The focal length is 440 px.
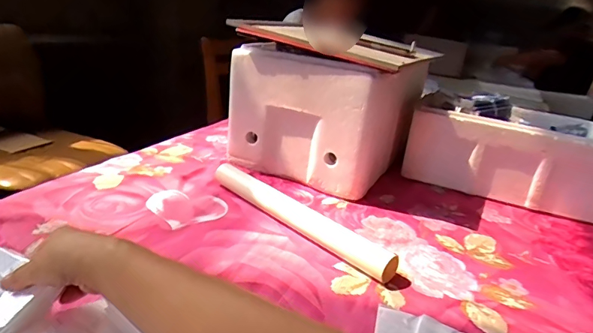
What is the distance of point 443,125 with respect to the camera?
861 millimetres

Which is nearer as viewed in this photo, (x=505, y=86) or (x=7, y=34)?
(x=7, y=34)

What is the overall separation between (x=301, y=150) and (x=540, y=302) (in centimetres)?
43.3

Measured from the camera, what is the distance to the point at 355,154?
0.742 metres

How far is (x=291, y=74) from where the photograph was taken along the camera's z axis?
745 mm

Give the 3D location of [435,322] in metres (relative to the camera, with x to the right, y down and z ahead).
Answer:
(0.156, 0.174, 0.488)

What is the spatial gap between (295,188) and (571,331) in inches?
17.86

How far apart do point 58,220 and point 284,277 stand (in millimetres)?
320

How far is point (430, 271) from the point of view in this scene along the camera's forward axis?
598 mm

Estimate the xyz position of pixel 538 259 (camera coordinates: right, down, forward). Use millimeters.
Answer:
(367, 142, 663)

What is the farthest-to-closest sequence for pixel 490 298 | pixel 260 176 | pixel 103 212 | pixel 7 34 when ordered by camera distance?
pixel 7 34, pixel 260 176, pixel 103 212, pixel 490 298

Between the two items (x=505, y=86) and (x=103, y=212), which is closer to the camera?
(x=103, y=212)

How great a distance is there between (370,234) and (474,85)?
2172 millimetres

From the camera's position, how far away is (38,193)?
2.159ft

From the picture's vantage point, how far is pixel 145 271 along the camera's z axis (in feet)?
1.057

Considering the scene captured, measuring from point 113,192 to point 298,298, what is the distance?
0.361 metres

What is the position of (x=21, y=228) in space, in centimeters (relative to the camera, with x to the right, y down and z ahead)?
(-35.7, 8.0, 56.8)

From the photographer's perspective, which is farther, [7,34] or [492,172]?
[7,34]

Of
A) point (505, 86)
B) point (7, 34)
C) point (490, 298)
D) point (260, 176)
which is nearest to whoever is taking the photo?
point (490, 298)

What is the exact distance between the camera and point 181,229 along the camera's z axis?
0.632m

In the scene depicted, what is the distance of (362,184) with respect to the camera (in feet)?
2.537

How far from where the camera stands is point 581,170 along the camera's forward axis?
2.587ft

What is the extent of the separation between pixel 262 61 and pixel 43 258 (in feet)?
1.672
